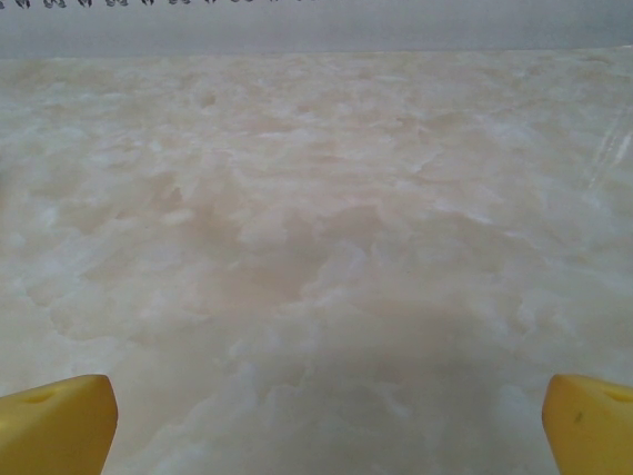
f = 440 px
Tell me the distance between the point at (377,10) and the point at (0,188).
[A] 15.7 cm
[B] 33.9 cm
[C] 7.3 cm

[B]

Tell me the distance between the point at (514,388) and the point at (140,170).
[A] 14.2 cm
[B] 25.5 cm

[B]

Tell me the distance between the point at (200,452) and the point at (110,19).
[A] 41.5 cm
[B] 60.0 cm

[A]

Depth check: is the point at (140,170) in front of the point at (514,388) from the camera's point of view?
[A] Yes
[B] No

[B]

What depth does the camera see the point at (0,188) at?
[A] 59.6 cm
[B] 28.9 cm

[B]

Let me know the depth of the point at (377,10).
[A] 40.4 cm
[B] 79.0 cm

[A]

